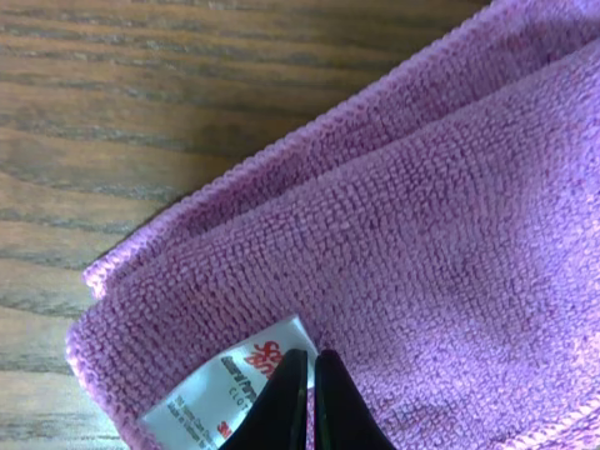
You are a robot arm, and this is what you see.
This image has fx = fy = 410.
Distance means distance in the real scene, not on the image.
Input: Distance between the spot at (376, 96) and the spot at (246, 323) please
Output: 5.9 centimetres.
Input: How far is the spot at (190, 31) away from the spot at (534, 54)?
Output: 8.0 centimetres.
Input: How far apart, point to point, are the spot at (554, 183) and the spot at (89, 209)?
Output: 10.8 centimetres.
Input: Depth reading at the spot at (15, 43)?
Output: 9.3 centimetres.
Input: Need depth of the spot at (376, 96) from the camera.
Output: 9.4 centimetres.
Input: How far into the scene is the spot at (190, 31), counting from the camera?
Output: 9.4 centimetres.
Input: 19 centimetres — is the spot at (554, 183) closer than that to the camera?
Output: Yes.
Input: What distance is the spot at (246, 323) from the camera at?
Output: 8.6 centimetres.
